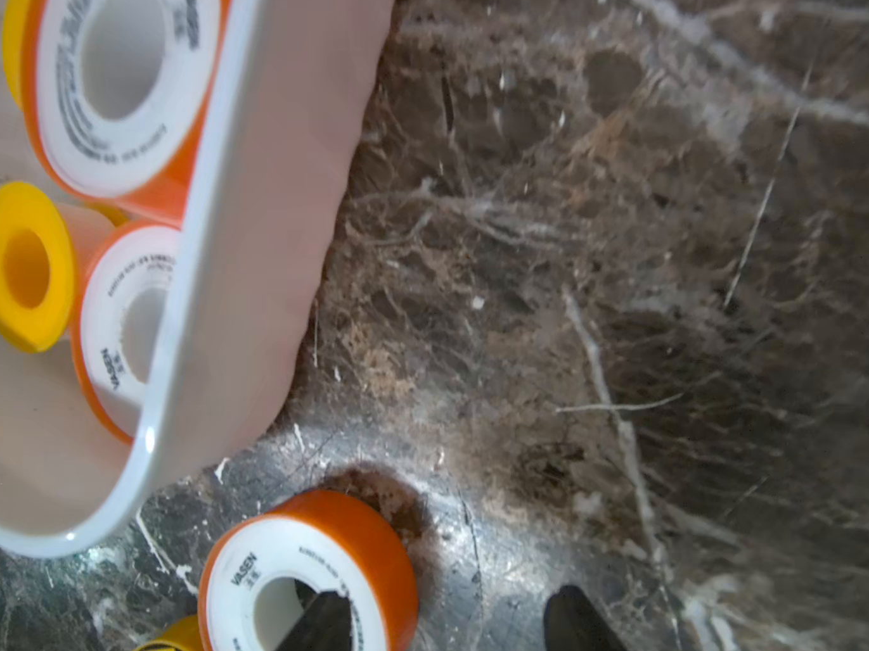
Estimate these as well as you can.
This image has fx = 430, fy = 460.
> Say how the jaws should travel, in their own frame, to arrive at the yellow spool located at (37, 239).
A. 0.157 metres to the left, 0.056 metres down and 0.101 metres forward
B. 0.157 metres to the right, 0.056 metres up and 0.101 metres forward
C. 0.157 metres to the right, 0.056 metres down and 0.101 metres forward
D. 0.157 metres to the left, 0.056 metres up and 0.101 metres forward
D
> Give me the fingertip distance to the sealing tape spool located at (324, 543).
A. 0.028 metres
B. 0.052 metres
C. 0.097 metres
B
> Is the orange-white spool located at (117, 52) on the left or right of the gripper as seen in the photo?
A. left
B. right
A
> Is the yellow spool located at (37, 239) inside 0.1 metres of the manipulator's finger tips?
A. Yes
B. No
B
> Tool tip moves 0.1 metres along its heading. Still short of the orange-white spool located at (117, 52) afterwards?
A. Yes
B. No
B
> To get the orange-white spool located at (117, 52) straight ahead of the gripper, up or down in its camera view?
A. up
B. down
A
